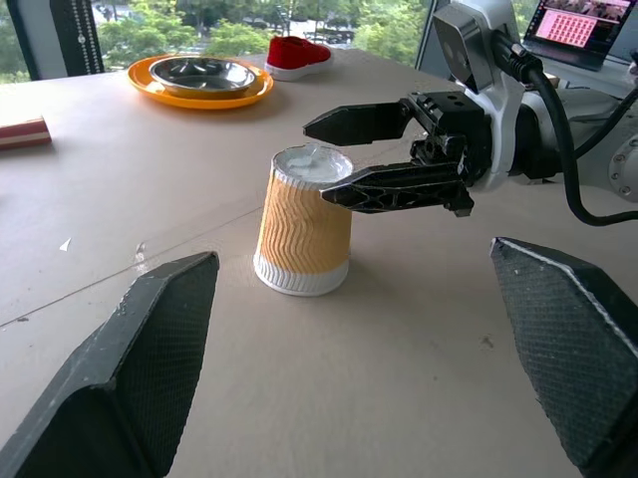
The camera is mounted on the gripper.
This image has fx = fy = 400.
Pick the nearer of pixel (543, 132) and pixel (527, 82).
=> Pixel (527, 82).
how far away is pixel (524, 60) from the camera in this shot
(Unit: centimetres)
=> 18.9 cm.
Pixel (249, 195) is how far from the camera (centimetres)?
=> 38.1 cm.
